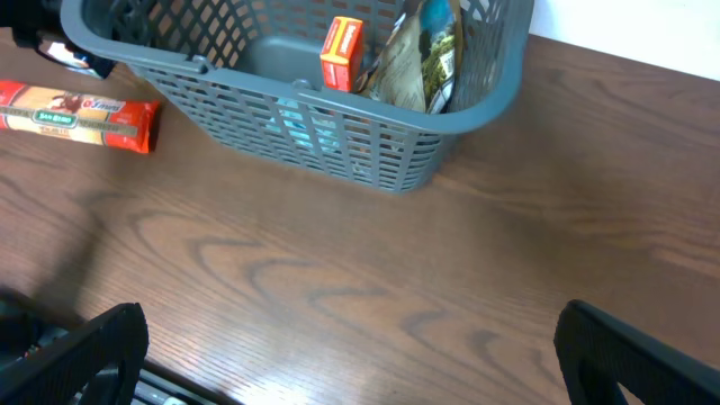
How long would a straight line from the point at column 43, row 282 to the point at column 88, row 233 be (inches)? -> 3.5 inches
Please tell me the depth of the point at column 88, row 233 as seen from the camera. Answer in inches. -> 22.0 inches
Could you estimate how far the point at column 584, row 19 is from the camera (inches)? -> 24.0 inches
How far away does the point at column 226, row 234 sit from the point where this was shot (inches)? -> 21.7 inches
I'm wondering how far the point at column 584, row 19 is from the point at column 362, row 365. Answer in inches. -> 25.9 inches
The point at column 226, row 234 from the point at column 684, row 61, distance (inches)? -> 31.7 inches
